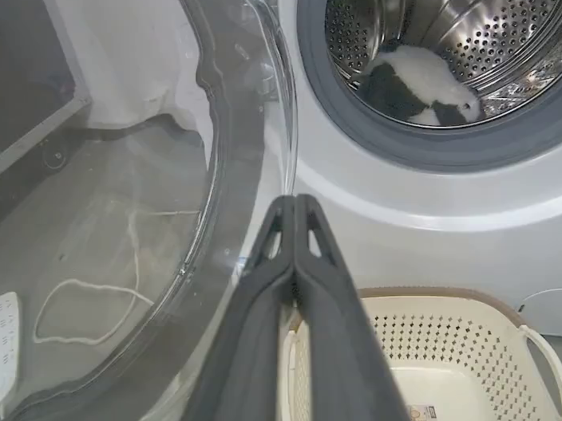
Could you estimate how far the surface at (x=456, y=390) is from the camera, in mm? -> 564 mm.
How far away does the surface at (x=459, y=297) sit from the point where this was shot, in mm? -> 521 mm.
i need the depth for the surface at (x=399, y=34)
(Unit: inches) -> 27.8 in.
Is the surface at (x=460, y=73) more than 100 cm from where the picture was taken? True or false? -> False.
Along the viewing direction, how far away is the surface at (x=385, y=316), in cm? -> 55.4 cm.
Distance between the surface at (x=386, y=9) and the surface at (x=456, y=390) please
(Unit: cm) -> 64.5 cm.
